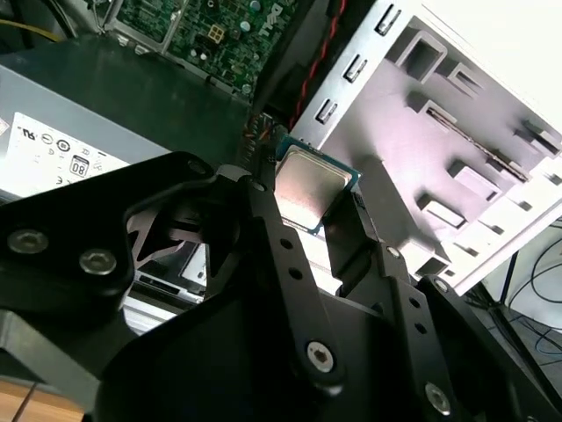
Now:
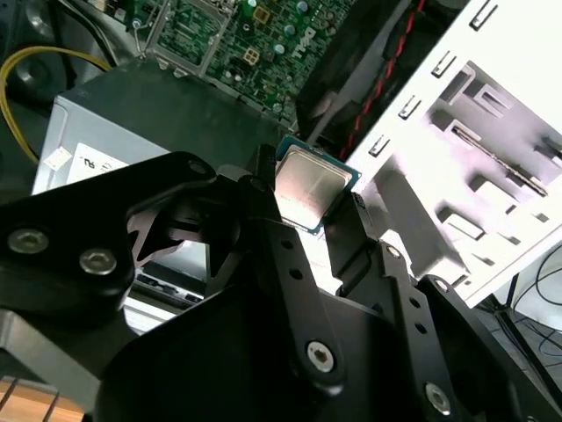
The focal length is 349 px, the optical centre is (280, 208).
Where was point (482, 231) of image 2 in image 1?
[463, 219]
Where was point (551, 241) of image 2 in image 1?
[535, 230]
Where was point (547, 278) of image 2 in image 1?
[542, 275]
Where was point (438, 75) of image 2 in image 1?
[383, 32]
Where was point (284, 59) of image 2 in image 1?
[252, 37]
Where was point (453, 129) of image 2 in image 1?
[428, 111]
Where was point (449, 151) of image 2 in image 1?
[425, 135]
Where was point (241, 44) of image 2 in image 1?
[206, 21]
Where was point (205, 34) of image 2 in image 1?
[168, 11]
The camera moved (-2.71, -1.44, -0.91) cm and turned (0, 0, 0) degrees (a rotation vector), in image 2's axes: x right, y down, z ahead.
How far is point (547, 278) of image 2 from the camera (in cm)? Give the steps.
Same point in image 1: (542, 275)
Lens distortion: small
Without the rotation = (542, 275) rotated by (0, 0, 0) degrees = (542, 275)
Shift in x = 542 - 547 = -5 px, too small to triangulate
Estimated depth ≈ 141.6 cm
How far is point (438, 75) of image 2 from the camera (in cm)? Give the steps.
Same point in image 1: (383, 32)
Lens distortion: small
Without the rotation = (383, 32) rotated by (0, 0, 0) degrees = (383, 32)
Shift in x = 383 - 438 = -55 px
Pixels from centre = 383 - 280 = 103 px
Depth = (focal length * move right - pixels from centre * move ahead) / shift = (349 * (-2.71) - 103 * (-0.91)) / (-55) = (-945.79 - (-93.73)) / (-55) = -852.06 / (-55) = 15.5 cm
